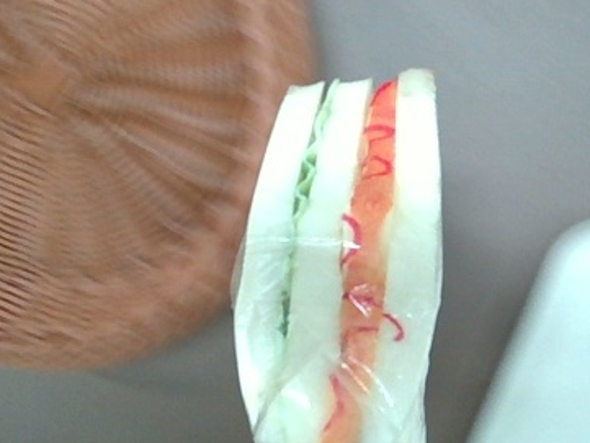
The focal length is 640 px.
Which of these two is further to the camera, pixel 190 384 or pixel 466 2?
pixel 190 384

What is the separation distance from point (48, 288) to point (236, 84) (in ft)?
0.522

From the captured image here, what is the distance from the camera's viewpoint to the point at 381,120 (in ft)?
0.593

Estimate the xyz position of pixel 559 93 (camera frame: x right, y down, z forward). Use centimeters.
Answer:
(14.0, -6.8, 32.5)

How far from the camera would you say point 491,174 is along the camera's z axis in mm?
338

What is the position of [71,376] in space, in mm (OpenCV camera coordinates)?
(-137, 96, 406)

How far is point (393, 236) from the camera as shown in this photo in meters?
0.159

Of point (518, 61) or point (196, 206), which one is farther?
point (196, 206)

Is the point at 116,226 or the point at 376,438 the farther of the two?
the point at 116,226

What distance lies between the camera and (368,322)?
0.150 meters

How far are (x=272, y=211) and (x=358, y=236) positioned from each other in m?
0.025

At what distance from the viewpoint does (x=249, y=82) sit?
0.338m

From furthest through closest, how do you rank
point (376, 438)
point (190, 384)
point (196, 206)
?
point (190, 384) → point (196, 206) → point (376, 438)

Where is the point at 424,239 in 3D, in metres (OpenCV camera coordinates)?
(0.033, 0.005, 0.158)

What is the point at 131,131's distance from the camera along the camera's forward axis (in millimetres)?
359

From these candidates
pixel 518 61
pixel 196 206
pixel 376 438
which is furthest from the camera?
pixel 196 206

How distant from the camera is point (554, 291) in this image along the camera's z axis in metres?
0.337

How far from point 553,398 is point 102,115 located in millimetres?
298

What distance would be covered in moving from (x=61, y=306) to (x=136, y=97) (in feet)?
0.404

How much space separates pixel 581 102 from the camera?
323 mm

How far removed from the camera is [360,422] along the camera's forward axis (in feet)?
0.458

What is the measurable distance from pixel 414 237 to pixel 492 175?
198 mm

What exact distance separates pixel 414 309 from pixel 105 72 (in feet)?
0.859
